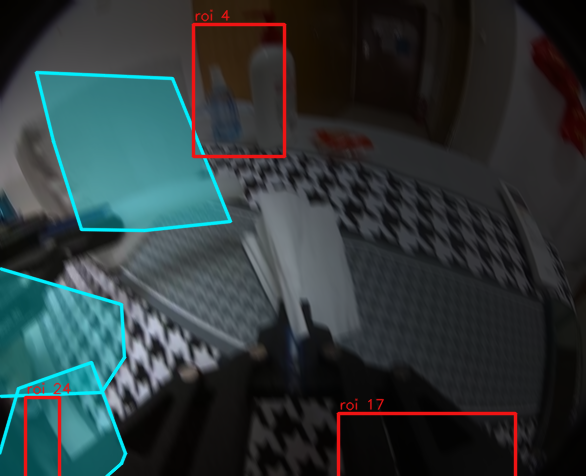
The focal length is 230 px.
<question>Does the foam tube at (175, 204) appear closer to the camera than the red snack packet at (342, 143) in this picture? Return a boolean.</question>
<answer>true</answer>
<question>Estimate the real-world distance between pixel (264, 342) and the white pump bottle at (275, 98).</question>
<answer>25.9 centimetres</answer>
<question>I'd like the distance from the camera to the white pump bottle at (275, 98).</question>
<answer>22.5 centimetres</answer>
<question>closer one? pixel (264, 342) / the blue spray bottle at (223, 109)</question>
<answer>pixel (264, 342)</answer>
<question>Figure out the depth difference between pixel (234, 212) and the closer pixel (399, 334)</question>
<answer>8.0 centimetres</answer>
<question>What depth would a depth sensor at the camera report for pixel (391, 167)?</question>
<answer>25.0 centimetres</answer>
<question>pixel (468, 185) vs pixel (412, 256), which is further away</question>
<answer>pixel (468, 185)</answer>
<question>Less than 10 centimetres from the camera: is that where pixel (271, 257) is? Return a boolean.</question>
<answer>false</answer>
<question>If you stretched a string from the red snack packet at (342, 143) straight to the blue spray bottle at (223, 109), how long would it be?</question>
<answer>19.6 centimetres</answer>
